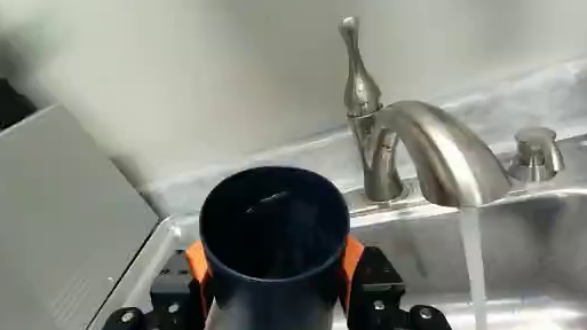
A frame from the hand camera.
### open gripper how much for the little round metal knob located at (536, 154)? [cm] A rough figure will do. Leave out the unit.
6

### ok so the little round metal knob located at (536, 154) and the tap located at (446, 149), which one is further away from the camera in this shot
little round metal knob

